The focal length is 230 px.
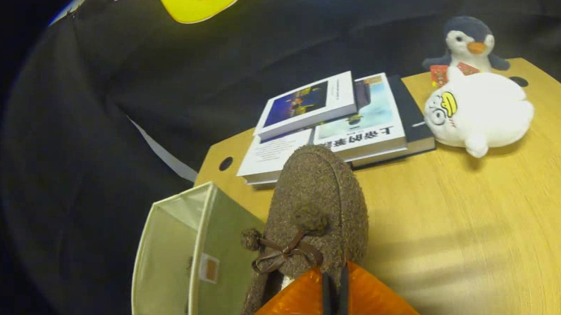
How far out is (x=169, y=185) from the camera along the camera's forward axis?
1015 mm

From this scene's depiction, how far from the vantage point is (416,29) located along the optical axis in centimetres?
49.6

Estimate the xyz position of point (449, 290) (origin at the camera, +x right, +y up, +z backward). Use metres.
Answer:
(0.204, -0.195, -0.186)

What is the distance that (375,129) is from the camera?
0.37 m

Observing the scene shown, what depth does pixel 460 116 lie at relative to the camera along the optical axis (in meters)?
0.28

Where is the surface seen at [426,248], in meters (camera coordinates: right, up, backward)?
(0.195, -0.144, -0.247)

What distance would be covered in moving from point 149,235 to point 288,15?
0.71m

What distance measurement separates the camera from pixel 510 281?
0.14 m

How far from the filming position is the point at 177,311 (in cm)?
31.1

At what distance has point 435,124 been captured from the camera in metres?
0.33

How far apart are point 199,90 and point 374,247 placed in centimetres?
79.2

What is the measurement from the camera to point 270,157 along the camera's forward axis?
471 mm

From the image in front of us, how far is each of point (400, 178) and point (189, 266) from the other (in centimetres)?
46.0

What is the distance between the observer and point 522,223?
0.565ft

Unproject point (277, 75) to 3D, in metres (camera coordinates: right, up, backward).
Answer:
(-0.022, 0.307, -0.718)

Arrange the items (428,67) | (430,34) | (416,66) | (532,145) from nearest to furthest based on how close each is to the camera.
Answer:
(532,145)
(428,67)
(430,34)
(416,66)

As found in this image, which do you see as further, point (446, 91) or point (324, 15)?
point (324, 15)

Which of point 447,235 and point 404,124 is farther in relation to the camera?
point 404,124

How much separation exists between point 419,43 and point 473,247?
0.66 metres

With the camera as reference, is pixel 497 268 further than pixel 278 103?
No

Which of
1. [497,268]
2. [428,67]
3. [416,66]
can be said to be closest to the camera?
[497,268]

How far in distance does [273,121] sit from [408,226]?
373 mm

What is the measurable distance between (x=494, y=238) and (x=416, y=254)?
120 millimetres
